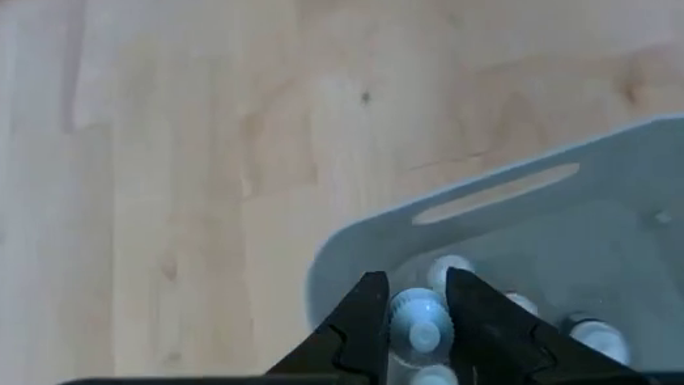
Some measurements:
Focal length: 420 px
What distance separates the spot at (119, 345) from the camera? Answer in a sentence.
The camera is separated from the spot at (119, 345) by 26.8 centimeters.
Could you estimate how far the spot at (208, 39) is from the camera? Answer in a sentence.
Relative to the camera, the spot at (208, 39) sits at a depth of 30.5 centimeters.
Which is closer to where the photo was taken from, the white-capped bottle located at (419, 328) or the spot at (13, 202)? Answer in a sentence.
Between the white-capped bottle located at (419, 328) and the spot at (13, 202), the lens is nearest to the white-capped bottle located at (419, 328).
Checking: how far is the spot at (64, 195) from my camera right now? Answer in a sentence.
The camera is separated from the spot at (64, 195) by 31.7 centimeters.
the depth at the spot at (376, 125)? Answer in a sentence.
The distance between the camera and the spot at (376, 125) comes out to 24.2 centimeters.
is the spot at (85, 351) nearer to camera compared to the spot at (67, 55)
Yes.
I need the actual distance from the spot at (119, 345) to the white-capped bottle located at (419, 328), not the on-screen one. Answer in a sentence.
distance from the spot at (119, 345) to the white-capped bottle located at (419, 328) is roughly 24.9 centimeters
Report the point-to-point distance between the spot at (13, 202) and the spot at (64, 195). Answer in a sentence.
The spot at (13, 202) and the spot at (64, 195) sit about 5.0 centimeters from each other.
